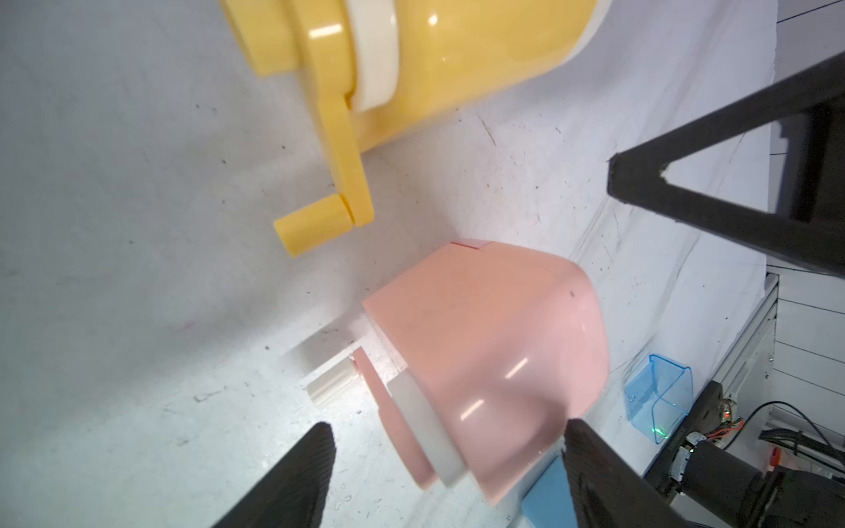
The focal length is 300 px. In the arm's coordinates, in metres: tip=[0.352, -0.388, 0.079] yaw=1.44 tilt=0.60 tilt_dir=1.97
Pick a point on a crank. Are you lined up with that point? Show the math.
Crank: pixel (331, 383)
Where the gripper would land if it went straight down: (431, 431)
Offset right in the image ≈ -0.020 m
Offset up in the image ≈ -0.007 m, after correcting for the viewing angle (in raw pixels, the point is above the landing spot)
Image right, in the arm's axes = (cos(yaw), sin(yaw)) = (cos(1.44), sin(1.44)) = (0.130, 0.991)
Image up, in the arm's axes = (-sin(yaw), cos(yaw)) = (-0.991, 0.130)
Move = offset right × image right + offset up × image up = -0.020 × (0.130, 0.991) + (-0.007) × (-0.991, 0.130) = (0.004, -0.021) m
Target = tip + move = (0.352, -0.388) + (0.004, -0.021) = (0.356, -0.409) m
Length of the move = √(0.004² + (-0.021)²) = 0.021 m
Lined up (within 0.02 m)? 0.021 ≥ 0.02, so no
